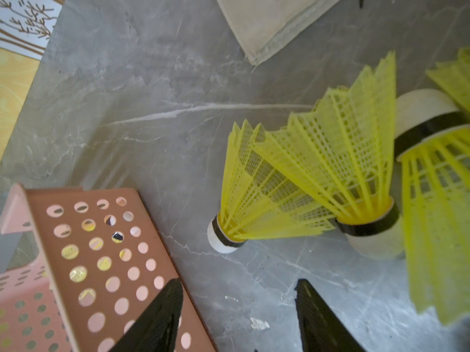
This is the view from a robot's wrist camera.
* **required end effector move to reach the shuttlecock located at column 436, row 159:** right 7.8 centimetres / up 5.9 centimetres / forward 1.0 centimetres
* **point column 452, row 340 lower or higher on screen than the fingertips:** lower
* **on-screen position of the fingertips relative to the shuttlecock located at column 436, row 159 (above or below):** below
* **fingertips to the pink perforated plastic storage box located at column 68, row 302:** 9.5 centimetres
